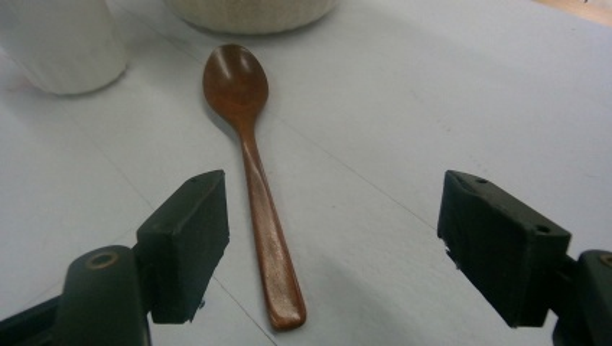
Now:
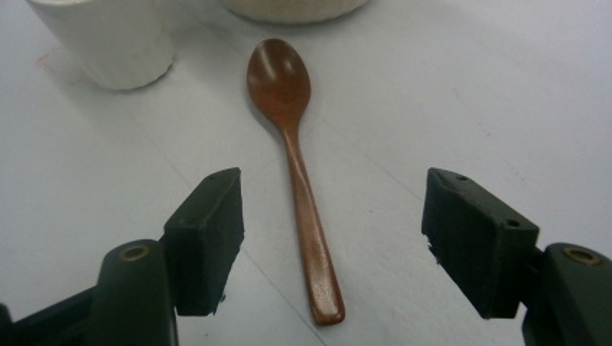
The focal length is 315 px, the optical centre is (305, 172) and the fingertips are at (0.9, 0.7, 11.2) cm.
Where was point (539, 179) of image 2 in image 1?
[501, 170]
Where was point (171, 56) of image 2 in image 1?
[123, 63]
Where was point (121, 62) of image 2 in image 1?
[66, 63]
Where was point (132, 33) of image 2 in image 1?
[77, 32]
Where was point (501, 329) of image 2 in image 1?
[483, 325]
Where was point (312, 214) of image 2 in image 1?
[268, 211]
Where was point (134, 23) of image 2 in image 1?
[80, 22]
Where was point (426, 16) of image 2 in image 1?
[381, 29]
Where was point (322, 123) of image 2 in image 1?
[281, 123]
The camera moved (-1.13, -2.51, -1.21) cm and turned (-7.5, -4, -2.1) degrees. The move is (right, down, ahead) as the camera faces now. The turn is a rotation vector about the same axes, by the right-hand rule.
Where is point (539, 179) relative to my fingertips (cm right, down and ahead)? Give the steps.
In image 1: (501, 170)
Lens distortion: small
Without the rotation = (501, 170) rotated by (7.5, 4, 2.1) degrees = (535, 135)
Shift in y = 135 - 179 = -44 px
Pixels from centre = 135 - 172 = -37 px
Depth = (focal length × move down - pixels from centre × move ahead) / shift = (315 × (-2.51) - (-37) × (-1.21)) / (-44) = (-790.65 - 44.77) / (-44) = -835.42 / (-44) = 19.0 cm
Right of the camera ≈ 14.3 cm
Down from the camera ≈ 0.4 cm
From the fingertips = (right, down, depth) - fingertips = (14.3, 0.4, 19.0) - (0.9, 0.7, 11.2) = (13.4, -0.3, 7.8) cm
Is that point where the fingertips would close? no
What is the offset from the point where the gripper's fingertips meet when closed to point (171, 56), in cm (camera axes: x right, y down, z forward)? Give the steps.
In image 1: (123, 63)
Lens distortion: small
Without the rotation = (123, 63) rotated by (7.5, 4, 2.1) degrees = (147, 13)
Shift in y = 13 - 56 = -43 px
Pixels from centre = 13 - 172 = -159 px
Depth = (focal length × move down - pixels from centre × move ahead) / shift = (315 × (-2.51) - (-159) × (-1.21)) / (-43) = (-790.65 - 192.39) / (-43) = -983.04 / (-43) = 22.9 cm
Right of the camera ≈ -9.9 cm
Down from the camera ≈ -8.5 cm
From the fingertips = (right, down, depth) - fingertips = (-9.9, -8.5, 22.9) - (0.9, 0.7, 11.2) = (-10.8, -9.2, 11.7) cm
Is that point where the fingertips would close? no
